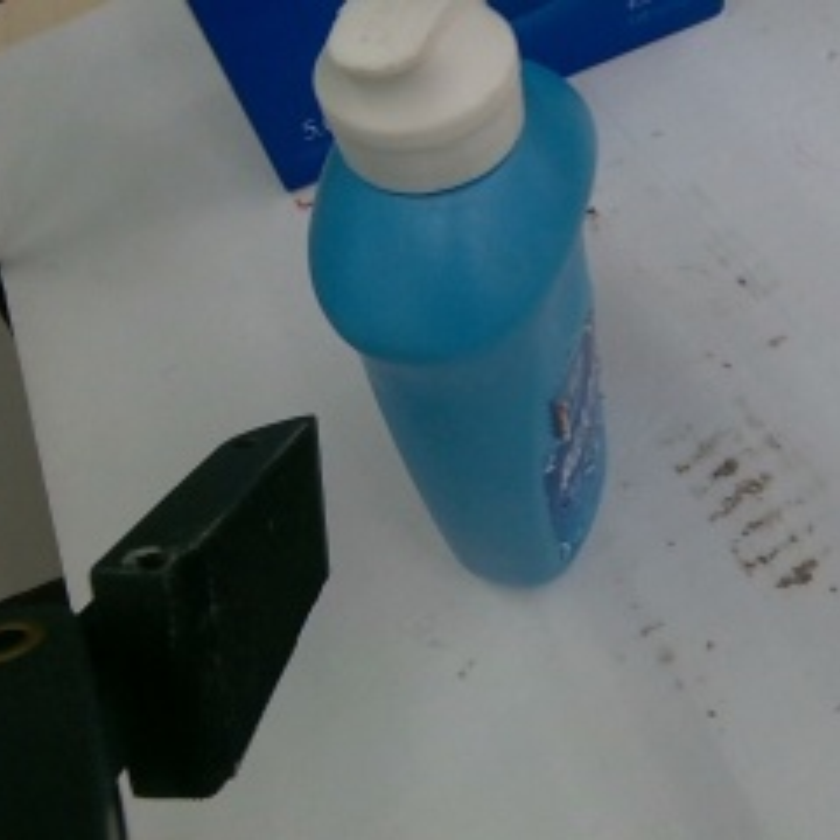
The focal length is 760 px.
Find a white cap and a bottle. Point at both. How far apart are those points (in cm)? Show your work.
White cap: pixel (418, 61), depth ≈ 10.6 cm
Bottle: pixel (456, 183), depth ≈ 12.1 cm
Offset in the image plane ≈ 1.3 cm
Depth offset = 12.1 - 10.6 = 1.5 cm
Distance = sqrt(offset in the image plane^2 + depth offset^2) = sqrt(1.3^2 + 1.5^2) = 2.0 cm
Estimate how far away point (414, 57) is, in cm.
10.5
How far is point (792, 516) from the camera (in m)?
0.270
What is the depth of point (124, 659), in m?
0.068
